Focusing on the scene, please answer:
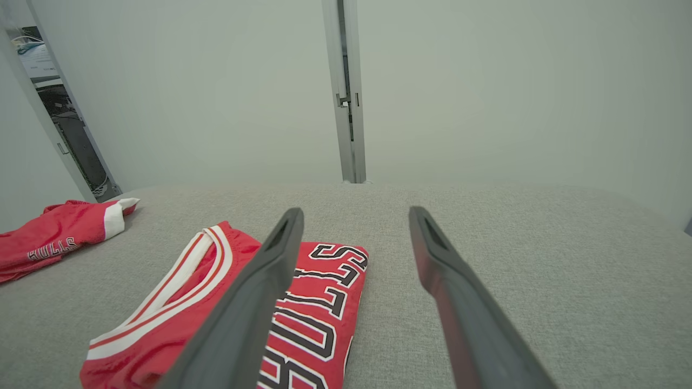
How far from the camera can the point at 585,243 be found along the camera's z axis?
12.09 inches

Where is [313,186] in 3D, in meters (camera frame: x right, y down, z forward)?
(-0.061, -0.012, 0.516)

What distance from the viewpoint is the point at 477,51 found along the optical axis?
0.615 meters

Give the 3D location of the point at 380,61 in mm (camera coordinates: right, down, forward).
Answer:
(91, -330, 667)

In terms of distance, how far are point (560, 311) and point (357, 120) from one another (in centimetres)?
62.5

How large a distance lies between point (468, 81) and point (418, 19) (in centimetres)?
19.0

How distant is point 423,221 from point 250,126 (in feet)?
2.701

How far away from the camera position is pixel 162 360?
6.74 inches

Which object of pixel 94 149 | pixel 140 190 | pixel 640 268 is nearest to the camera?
pixel 640 268

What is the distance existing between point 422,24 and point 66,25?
1.082m

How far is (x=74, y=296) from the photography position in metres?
0.306

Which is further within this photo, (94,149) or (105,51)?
(94,149)

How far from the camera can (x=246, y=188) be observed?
53.8 cm

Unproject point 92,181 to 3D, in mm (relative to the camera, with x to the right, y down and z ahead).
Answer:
(-1501, -64, 1536)

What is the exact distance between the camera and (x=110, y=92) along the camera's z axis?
0.868 m

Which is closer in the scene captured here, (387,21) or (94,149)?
(387,21)

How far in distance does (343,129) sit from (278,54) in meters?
0.262

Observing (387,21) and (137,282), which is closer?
(137,282)

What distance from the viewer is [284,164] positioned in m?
0.862

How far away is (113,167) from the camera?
1024 mm

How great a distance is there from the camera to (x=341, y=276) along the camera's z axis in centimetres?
25.1

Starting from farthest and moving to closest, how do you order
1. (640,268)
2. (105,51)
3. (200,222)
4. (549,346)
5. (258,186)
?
1. (105,51)
2. (258,186)
3. (200,222)
4. (640,268)
5. (549,346)

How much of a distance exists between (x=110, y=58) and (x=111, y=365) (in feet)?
3.288
